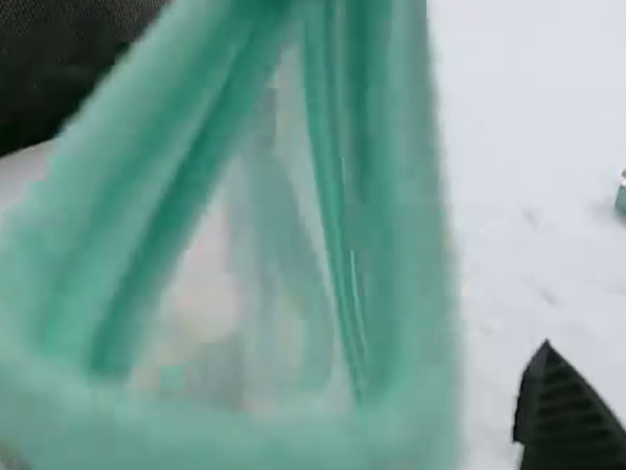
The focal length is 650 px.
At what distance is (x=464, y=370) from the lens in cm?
26.6

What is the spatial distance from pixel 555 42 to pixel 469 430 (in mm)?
266

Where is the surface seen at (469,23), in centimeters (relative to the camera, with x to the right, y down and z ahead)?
(10.5, -14.2, 44.7)

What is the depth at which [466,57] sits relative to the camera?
42.1 cm

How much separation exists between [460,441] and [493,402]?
0.84 inches

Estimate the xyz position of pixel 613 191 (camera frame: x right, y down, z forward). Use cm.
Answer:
(14.1, -2.0, 31.6)

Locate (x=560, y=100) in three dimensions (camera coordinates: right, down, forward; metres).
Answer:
(0.137, -0.075, 0.371)

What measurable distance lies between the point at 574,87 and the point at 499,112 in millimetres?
43

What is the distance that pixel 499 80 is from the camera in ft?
1.30

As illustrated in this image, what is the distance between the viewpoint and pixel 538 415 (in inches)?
3.03

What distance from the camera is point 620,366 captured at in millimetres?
255

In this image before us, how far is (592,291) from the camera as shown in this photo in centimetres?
28.1

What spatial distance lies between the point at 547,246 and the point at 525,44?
0.17 m

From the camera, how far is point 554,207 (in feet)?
1.04

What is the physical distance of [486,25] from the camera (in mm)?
442

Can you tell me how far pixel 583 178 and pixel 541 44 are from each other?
0.12 metres

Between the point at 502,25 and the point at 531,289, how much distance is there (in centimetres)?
22.2

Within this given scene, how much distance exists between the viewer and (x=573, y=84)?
14.92 inches
